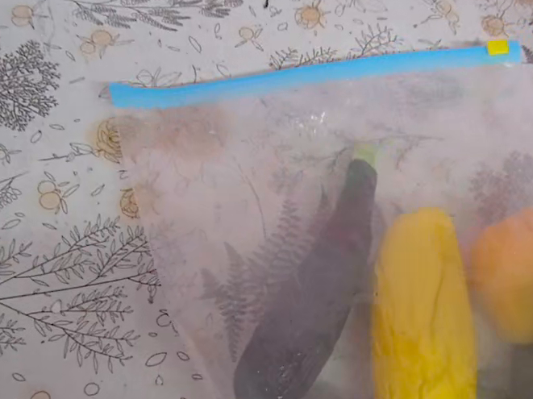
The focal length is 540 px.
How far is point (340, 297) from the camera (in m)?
0.30
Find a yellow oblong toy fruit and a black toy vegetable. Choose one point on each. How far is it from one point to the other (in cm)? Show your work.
Yellow oblong toy fruit: pixel (425, 341), depth ≈ 24.8 cm
Black toy vegetable: pixel (301, 324), depth ≈ 28.7 cm
Offset across the image ≈ 5.6 cm
Depth offset = 28.7 − 24.8 = 3.9 cm
Straight-line distance = √(offset across the image² + depth offset²) = √(5.6² + 3.9²) = 6.8 cm
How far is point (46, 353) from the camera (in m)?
0.26
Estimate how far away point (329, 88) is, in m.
0.35
